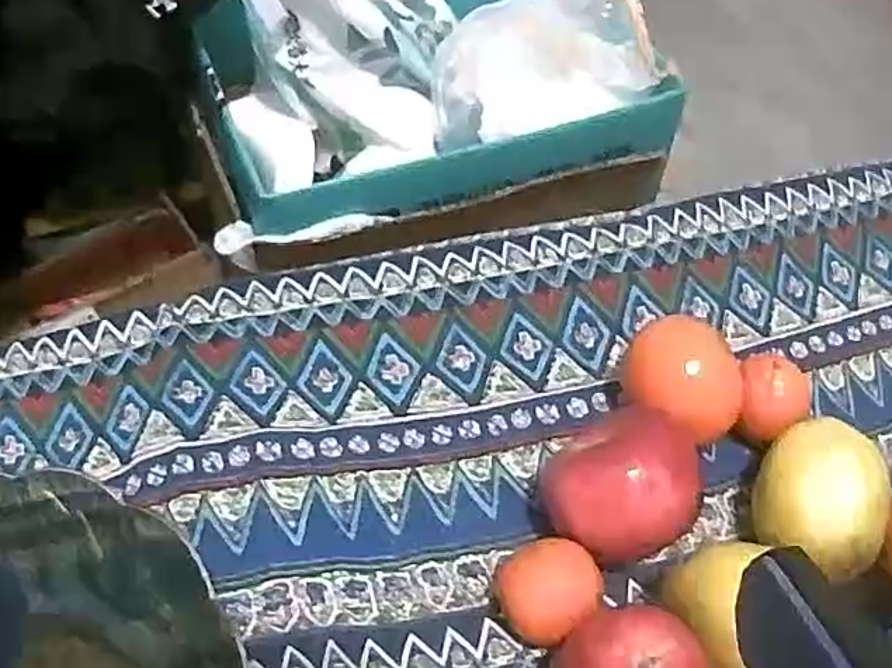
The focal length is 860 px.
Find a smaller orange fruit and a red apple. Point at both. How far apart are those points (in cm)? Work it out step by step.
Smaller orange fruit: pixel (549, 581), depth ≈ 33.3 cm
Red apple: pixel (620, 486), depth ≈ 33.9 cm
Gap across the image ≈ 4.8 cm
Depth gap = 33.9 − 33.3 = 0.6 cm
Total distance = √(gap across the image² + depth gap²) = √(4.8² + 0.6²) = 4.8 cm
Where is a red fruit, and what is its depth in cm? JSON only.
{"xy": [776, 392], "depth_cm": 39.7}
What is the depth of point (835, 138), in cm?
116.4
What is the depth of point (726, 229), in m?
0.49
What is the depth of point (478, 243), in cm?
48.6
